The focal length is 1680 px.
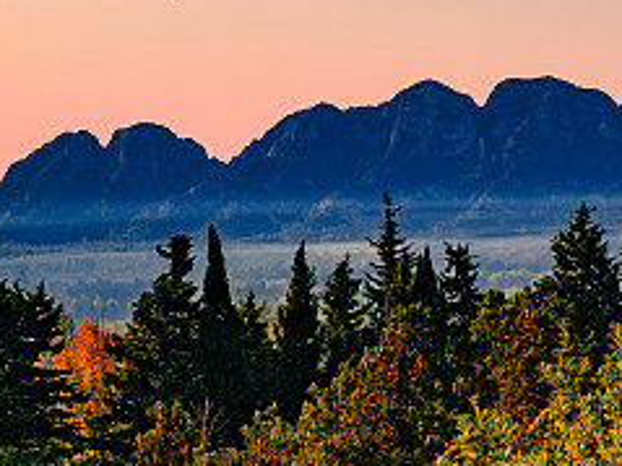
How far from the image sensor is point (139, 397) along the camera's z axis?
77.5 meters

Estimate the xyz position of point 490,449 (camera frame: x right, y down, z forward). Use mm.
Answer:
(3782, 4556, 35731)

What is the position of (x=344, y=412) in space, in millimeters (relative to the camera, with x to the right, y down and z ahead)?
(804, 4308, 40527)

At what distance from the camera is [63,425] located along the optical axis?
78410mm

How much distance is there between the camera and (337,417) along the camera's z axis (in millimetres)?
40587

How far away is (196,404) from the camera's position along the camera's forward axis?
77.1 m

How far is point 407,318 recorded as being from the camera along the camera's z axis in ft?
147

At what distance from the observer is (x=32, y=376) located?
72.7 metres

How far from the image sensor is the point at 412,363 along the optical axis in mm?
42961

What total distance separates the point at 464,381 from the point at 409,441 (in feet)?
19.5

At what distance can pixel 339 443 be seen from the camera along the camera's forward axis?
39879 millimetres

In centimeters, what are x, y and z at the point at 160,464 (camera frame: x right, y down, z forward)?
(-487, 746, 5429)

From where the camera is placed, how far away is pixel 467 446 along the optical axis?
1349 inches
